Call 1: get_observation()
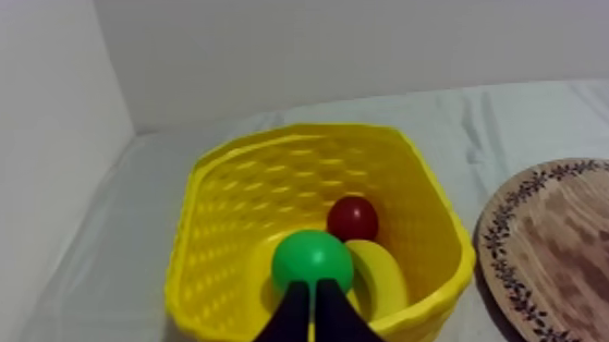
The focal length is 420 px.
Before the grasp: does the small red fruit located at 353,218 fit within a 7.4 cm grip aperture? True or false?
true
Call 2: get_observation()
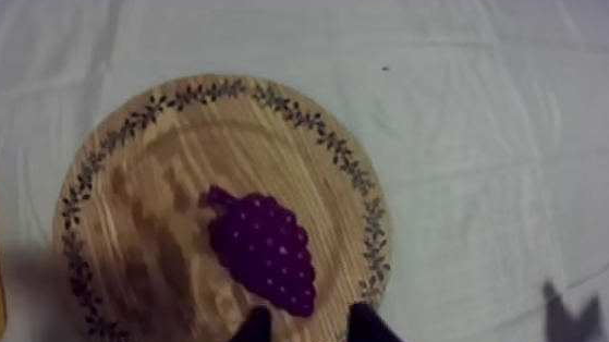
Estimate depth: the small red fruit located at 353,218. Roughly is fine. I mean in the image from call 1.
38 cm
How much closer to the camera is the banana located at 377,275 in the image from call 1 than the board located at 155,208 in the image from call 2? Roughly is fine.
7 cm
